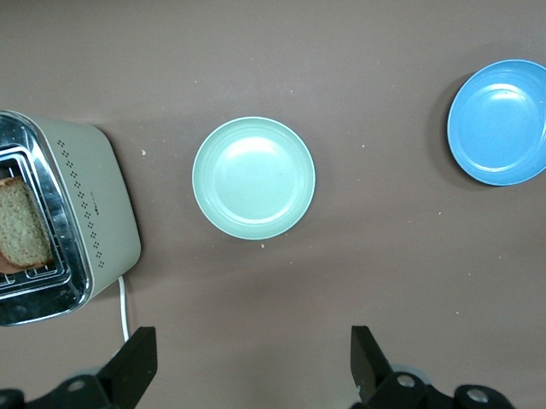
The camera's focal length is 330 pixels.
How far laterally do the gripper fingers have to travel to be aligned with the toaster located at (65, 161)?
left by 24.4 centimeters
From the gripper's perspective, how far above or below its aim is the toaster?
up by 9.8 centimeters
Could you tell me how far to the left or right the bread slice is from the fingers?
left by 27.4 centimeters
